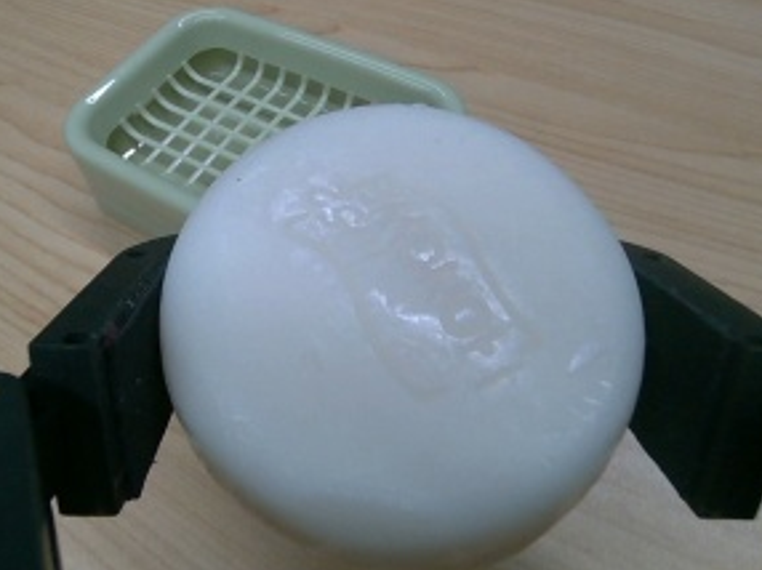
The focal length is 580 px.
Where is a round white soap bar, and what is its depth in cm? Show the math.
Position in the image: (403, 328)
Edges: (184, 226), (613, 441)
Size in pixels = √((613 − 184)² + (441 − 226)²) = 480 px
Real size ≈ 6.1 cm
Depth = focal length × real size / size in pixels = 580 × 6.1 / 480 = 7.4 cm
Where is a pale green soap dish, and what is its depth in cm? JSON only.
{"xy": [230, 75], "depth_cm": 22.6}
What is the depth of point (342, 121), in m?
0.085
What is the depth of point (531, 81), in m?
0.235
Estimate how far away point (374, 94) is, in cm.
20.2
